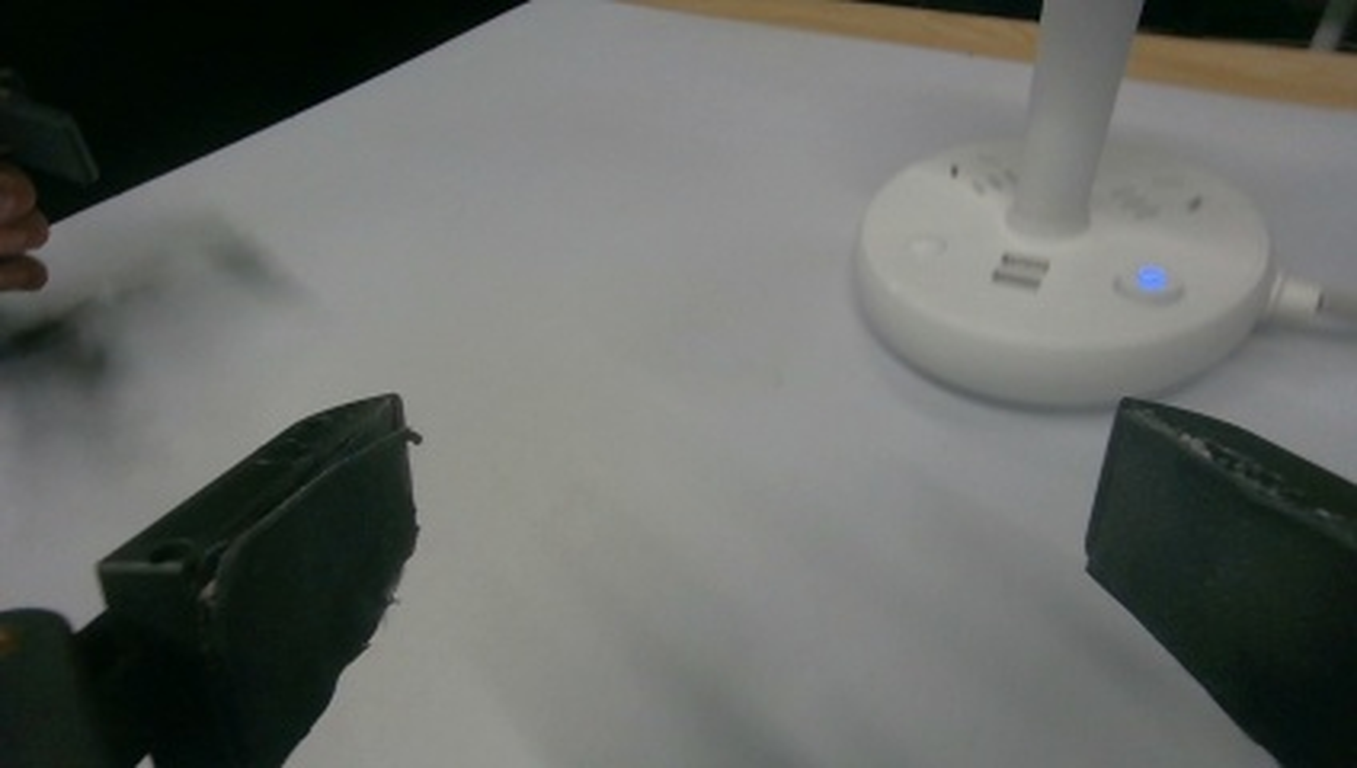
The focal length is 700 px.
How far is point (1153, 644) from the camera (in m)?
0.155
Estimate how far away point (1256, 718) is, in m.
0.066
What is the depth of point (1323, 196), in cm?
24.7
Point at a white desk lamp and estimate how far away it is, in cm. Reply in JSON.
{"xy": [1067, 280], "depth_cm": 19.9}
